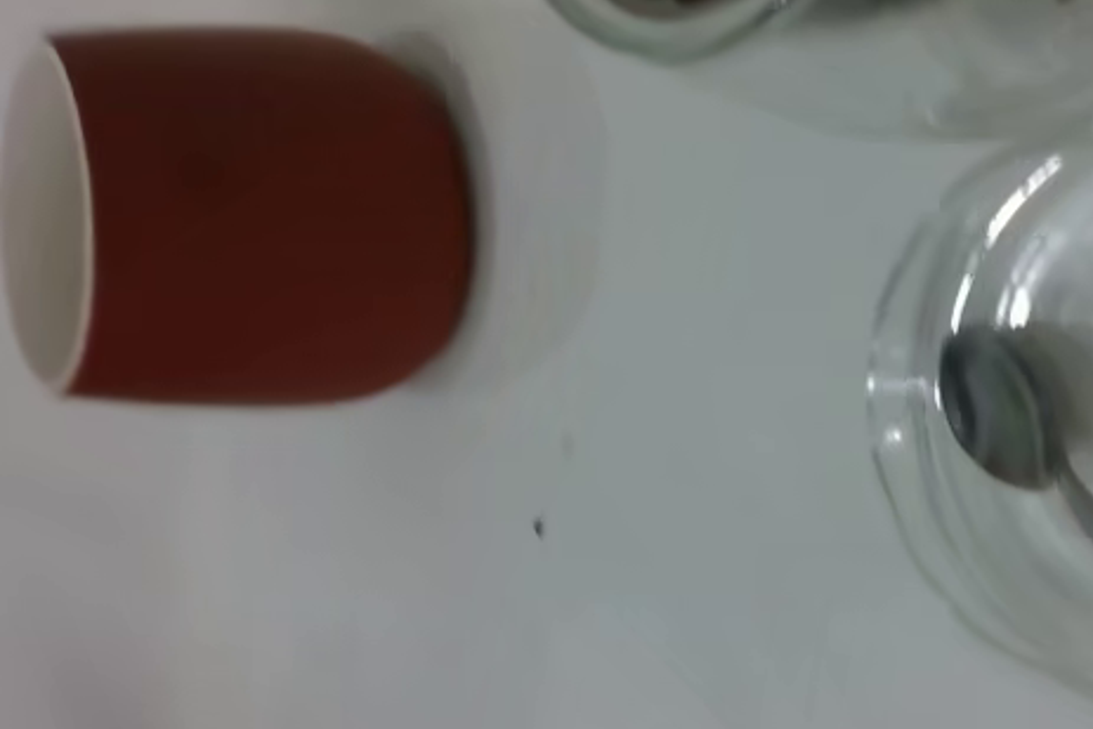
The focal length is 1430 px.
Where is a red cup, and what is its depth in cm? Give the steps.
Location: (239, 206)
Edge pixels: (236, 31), (236, 402)
Span in the image = 402 - 31 = 371 px
Real span ≈ 8.5 cm
Distance from the camera = focal length · real span / span in the image = 1430 · 8.5 / 371 = 32.8 cm
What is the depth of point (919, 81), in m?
0.24
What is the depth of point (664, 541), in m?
0.31
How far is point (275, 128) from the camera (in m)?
0.32
